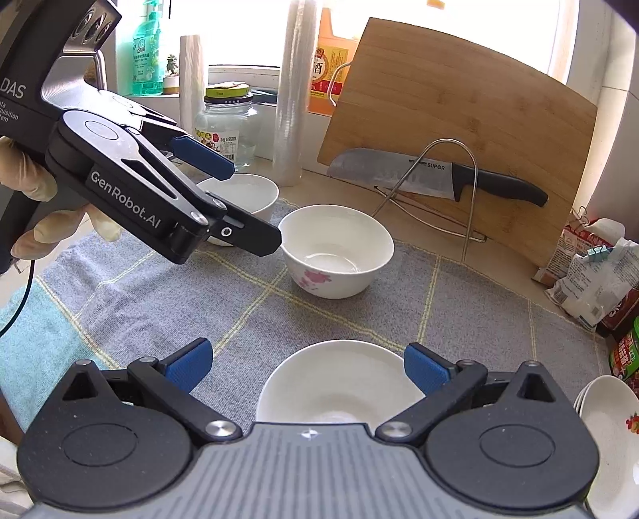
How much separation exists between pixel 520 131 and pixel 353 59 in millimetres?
251

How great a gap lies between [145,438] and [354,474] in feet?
0.136

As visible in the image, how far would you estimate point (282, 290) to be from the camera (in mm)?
295

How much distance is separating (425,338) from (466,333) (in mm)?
53

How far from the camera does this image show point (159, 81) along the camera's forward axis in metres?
0.562

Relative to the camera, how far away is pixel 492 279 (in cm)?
34.4

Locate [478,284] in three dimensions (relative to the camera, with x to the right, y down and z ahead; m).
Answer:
(0.216, 0.014, 0.336)

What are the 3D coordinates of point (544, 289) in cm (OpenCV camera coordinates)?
(36.0, 2.4, 34.8)

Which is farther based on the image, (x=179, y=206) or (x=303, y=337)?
(x=303, y=337)

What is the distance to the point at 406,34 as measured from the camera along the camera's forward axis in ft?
0.975

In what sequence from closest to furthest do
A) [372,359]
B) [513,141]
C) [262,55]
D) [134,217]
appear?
[134,217] → [372,359] → [513,141] → [262,55]

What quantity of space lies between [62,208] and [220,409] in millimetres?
175

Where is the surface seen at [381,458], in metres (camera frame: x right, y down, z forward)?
(0.014, 0.035, 0.047)

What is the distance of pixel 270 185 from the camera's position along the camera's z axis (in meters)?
0.344

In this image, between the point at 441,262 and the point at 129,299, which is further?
the point at 441,262

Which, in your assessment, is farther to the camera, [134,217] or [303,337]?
[303,337]

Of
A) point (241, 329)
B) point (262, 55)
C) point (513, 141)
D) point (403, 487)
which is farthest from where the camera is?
point (262, 55)

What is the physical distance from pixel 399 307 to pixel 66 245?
43.0 centimetres

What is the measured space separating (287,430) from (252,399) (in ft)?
0.558

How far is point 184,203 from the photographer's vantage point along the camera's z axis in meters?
0.098

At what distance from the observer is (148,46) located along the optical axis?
0.499 meters

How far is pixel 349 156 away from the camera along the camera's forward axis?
38.1 centimetres

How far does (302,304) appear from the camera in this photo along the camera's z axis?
285 mm
